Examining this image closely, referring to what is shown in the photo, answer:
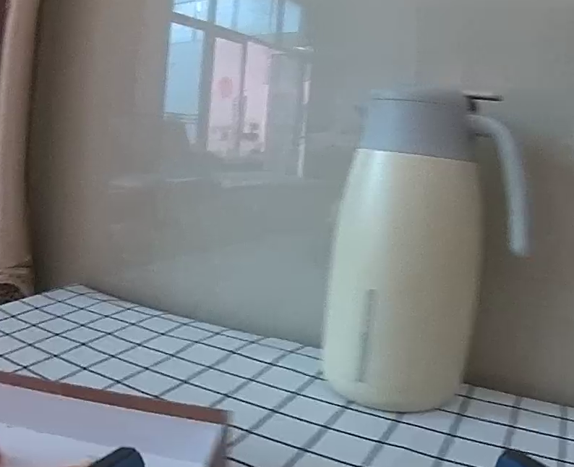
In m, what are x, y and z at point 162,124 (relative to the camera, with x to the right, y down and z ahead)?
(-0.158, -0.142, 0.667)

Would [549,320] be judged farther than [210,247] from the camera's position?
No

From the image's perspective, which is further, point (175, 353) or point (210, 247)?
point (210, 247)

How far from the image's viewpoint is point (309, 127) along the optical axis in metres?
0.573

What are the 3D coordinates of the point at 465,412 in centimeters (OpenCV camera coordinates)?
(15.6, 15.3, 43.6)

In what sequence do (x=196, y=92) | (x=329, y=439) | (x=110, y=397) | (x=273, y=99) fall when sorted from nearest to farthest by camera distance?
(x=110, y=397)
(x=329, y=439)
(x=273, y=99)
(x=196, y=92)

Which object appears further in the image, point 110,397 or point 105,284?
point 105,284

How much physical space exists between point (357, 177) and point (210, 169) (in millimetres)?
241

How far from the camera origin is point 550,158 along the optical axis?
46.0 centimetres

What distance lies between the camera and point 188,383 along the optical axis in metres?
0.471

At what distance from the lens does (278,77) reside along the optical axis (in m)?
0.586

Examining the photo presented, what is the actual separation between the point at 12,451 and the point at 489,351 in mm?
436

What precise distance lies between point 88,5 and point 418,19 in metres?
0.490

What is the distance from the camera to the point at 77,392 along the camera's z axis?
1.148 feet

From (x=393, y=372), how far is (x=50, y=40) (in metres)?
0.713

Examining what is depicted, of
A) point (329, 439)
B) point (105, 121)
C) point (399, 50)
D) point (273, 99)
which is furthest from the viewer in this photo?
point (105, 121)

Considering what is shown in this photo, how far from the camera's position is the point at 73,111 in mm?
744

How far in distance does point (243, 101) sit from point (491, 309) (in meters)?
0.352

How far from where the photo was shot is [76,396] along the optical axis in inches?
13.64

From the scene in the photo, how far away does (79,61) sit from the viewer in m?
0.733

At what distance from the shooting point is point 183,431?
0.334m

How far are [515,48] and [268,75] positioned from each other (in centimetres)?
26.7

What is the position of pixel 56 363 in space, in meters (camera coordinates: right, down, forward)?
(-0.230, 0.120, 0.489)
